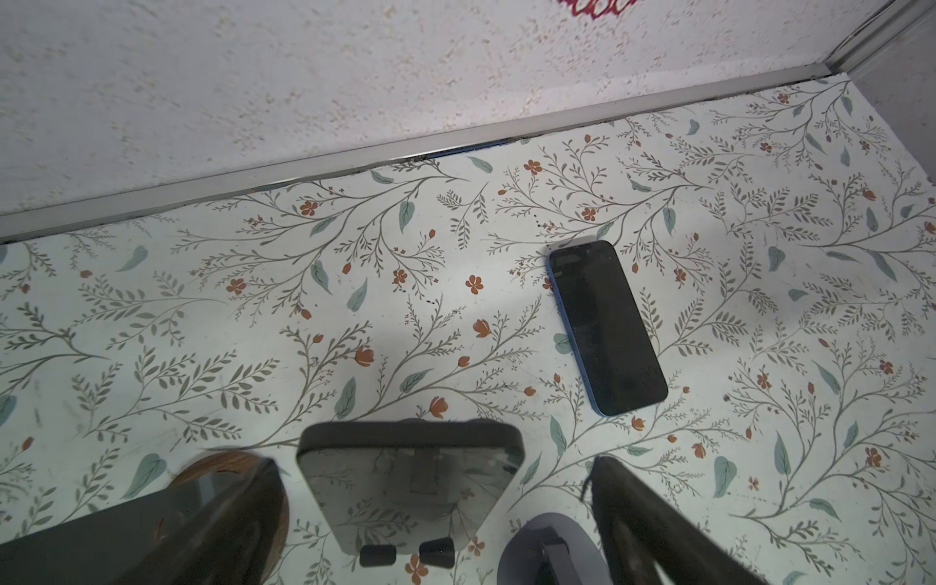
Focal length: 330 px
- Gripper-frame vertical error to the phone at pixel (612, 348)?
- It's 88 mm down in the gripper's frame.
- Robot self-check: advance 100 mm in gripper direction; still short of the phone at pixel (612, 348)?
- Yes
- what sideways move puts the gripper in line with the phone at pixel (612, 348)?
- 157 mm to the right, approximately.
